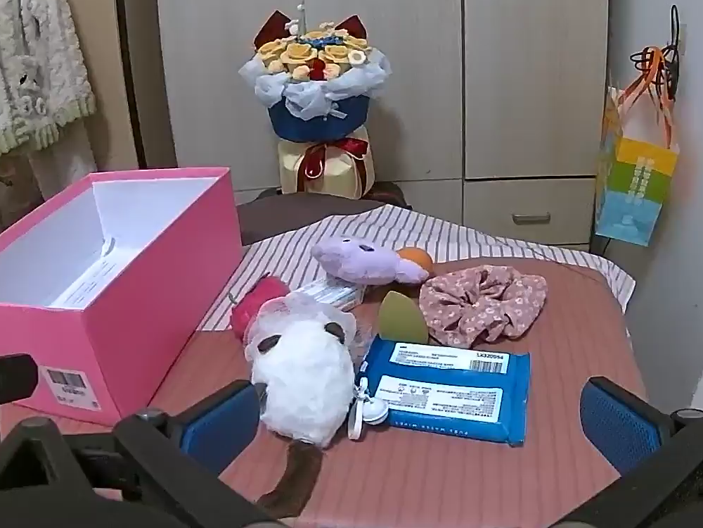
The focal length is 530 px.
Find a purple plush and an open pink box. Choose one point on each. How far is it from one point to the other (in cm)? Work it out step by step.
Purple plush: at (358, 259), depth: about 47.7 cm
Open pink box: at (80, 326), depth: about 29.8 cm
Gap across the image: about 17.8 cm
Depth gap = 47.7 - 29.8 = 17.9 cm
Total distance = sqrt(gap across the image^2 + depth gap^2) = sqrt(17.8^2 + 17.9^2) = 25.2 cm
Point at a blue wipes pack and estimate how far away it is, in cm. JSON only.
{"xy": [450, 389], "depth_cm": 37.9}
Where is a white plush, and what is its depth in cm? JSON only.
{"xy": [298, 375], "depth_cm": 32.9}
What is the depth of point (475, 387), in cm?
37.6
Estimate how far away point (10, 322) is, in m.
0.302
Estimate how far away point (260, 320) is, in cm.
38.2
